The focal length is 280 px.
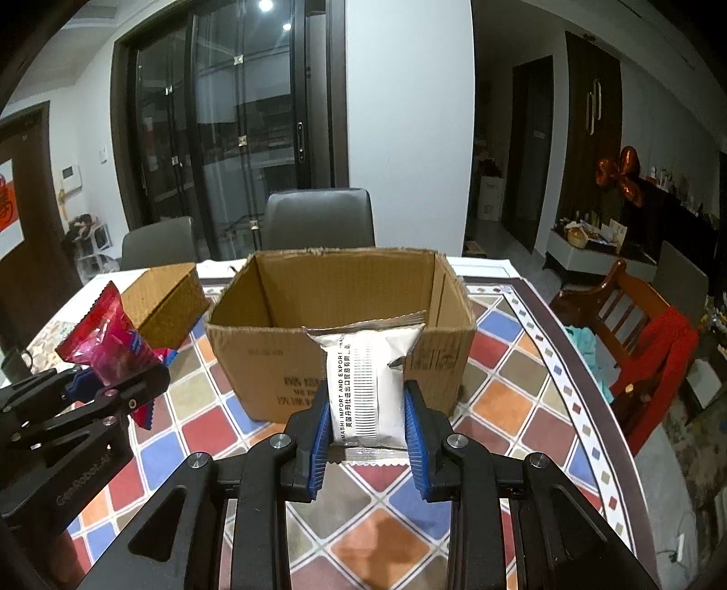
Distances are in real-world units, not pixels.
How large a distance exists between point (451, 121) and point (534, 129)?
6.469 feet

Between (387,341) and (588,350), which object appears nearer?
(387,341)

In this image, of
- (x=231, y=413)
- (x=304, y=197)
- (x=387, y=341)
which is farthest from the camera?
(x=304, y=197)

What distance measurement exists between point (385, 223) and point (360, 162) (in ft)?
1.103

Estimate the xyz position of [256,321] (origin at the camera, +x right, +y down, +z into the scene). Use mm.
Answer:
(-139, 11, 331)

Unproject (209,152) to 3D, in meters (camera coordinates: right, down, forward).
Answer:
(-0.906, -0.918, 1.230)

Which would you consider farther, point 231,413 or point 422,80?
point 422,80

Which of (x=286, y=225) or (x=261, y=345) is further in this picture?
(x=286, y=225)

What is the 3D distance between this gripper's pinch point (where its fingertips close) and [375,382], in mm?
34

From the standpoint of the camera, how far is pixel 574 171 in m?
1.640

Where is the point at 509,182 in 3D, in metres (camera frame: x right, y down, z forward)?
(1.700, -1.561, 2.802)

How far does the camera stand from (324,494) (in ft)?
0.770

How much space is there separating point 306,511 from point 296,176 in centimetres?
146.6

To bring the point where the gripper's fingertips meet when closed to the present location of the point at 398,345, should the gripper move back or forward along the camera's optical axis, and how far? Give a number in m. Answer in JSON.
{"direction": "back", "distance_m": 0.024}

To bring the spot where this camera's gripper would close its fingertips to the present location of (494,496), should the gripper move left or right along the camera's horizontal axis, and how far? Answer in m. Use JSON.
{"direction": "right", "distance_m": 0.029}

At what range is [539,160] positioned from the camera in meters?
2.107

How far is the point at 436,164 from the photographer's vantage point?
1169 mm

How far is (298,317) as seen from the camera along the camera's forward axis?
380 mm

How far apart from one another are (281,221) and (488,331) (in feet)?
2.481

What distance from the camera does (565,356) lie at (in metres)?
0.370

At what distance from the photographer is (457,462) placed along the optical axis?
0.220 ft

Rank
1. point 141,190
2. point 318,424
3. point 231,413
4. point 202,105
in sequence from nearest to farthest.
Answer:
point 318,424, point 231,413, point 202,105, point 141,190

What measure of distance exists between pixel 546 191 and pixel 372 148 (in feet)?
6.294

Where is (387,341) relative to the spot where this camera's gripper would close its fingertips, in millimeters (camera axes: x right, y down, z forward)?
(6, -26, -24)

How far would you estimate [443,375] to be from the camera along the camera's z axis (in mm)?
235

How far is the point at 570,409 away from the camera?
292 mm

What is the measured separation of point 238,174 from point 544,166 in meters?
2.587
